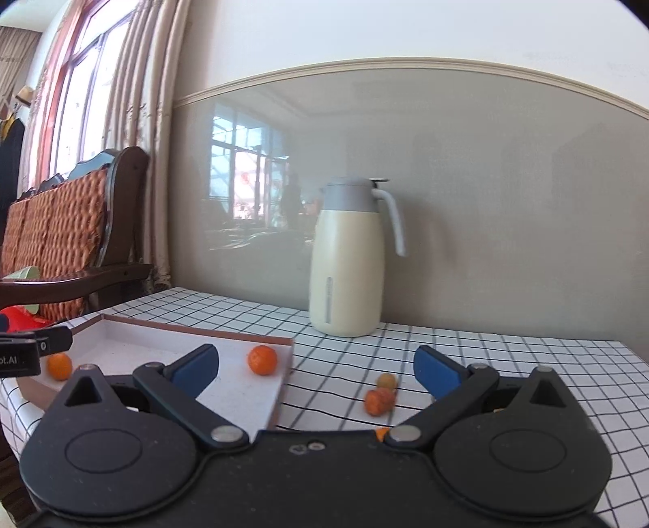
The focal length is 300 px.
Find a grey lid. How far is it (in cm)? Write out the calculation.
Location: (349, 196)
Endpoints: (323, 193), (373, 195)
Size in pixels = sqrt((373 - 323)**2 + (195 - 193)**2) = 50 px
Physical size ~ 8.4 cm
Depth = focal length * physical size / size in pixels = 300 * 8.4 / 50 = 50.4 cm
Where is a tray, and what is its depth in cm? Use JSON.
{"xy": [233, 396], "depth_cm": 32.3}
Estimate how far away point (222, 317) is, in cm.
58.1
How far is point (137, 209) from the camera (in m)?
0.74
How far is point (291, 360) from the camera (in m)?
0.37
